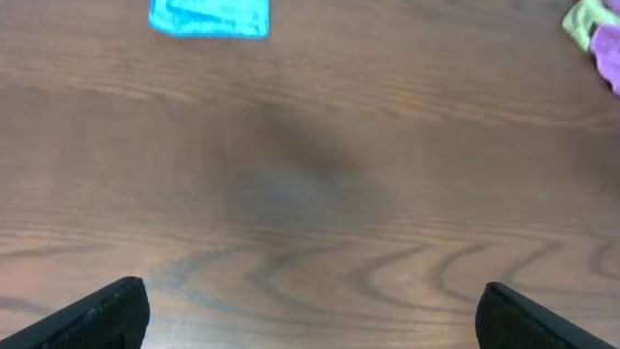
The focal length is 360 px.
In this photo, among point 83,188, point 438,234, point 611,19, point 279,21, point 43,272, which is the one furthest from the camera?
point 611,19

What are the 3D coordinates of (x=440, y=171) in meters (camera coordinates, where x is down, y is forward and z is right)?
(-0.004, 0.480, 0.174)

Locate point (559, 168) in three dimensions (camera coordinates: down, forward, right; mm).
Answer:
(-9, 523, 367)

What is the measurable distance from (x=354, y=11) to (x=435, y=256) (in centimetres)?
38.6

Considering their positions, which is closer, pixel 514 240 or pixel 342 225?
pixel 342 225

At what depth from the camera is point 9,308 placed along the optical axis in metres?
0.333

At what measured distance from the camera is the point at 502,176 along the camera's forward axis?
49.8 cm

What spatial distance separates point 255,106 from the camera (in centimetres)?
46.2

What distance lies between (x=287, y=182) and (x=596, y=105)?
21.26 inches

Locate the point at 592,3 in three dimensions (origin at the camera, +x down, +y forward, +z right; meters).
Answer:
(-0.305, 0.630, 0.504)

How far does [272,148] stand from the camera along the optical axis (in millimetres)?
445

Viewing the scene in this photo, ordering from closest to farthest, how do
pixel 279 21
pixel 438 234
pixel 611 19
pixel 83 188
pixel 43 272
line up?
pixel 43 272
pixel 83 188
pixel 438 234
pixel 279 21
pixel 611 19

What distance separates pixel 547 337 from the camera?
2.69 inches

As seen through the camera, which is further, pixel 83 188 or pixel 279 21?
pixel 279 21

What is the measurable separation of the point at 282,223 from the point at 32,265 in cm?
25.1

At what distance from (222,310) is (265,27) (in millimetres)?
369

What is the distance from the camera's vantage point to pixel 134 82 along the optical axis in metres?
0.443

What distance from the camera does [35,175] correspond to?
0.381 meters

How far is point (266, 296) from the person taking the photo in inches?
15.02

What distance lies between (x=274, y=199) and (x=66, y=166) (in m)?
0.231

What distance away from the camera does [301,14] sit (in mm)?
536

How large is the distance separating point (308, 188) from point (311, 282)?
109mm

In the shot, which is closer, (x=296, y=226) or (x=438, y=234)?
(x=296, y=226)
